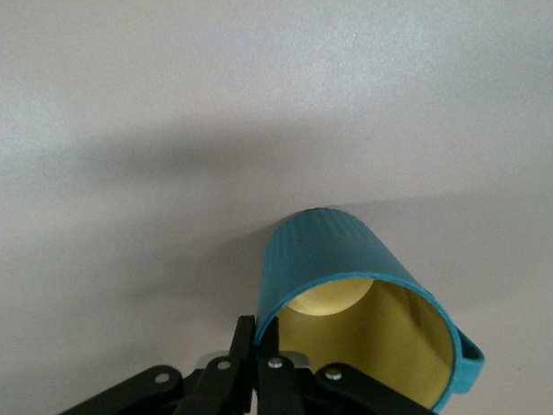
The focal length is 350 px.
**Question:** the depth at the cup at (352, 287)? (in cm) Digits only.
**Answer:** 21.5

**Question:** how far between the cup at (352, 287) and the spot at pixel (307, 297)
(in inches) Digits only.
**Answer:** 1.1

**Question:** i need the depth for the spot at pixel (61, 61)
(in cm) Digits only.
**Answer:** 18.9

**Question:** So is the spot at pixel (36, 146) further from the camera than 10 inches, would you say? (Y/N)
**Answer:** N

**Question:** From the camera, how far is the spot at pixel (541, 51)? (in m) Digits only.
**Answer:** 0.181

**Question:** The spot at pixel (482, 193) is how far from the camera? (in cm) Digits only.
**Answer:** 20.3

